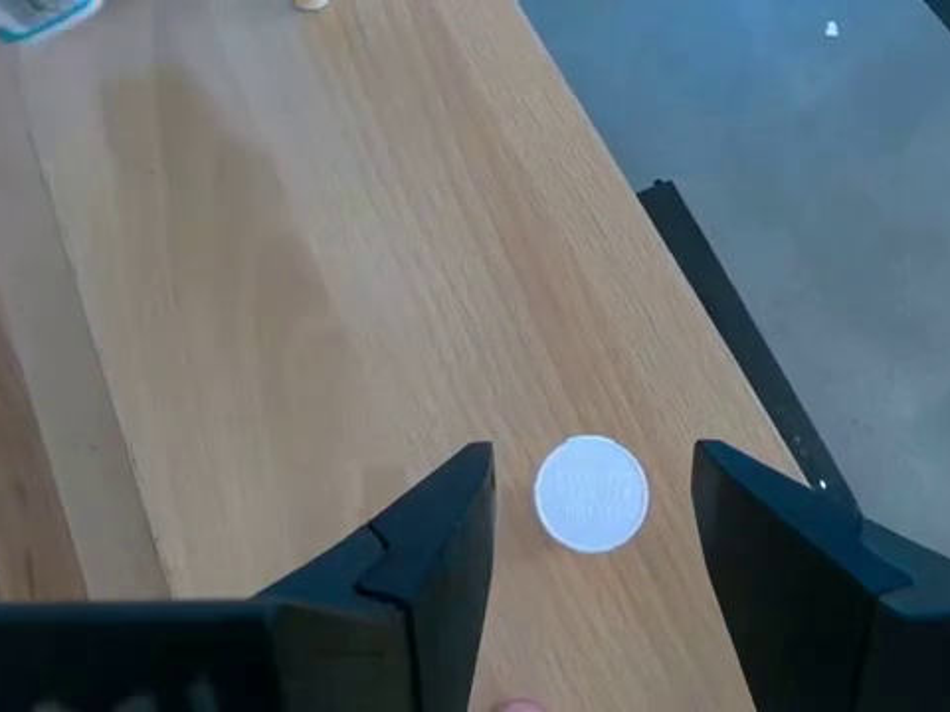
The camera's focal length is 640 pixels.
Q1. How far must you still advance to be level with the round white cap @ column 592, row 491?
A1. about 29 millimeters

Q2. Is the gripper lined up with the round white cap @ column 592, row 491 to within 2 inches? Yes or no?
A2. yes

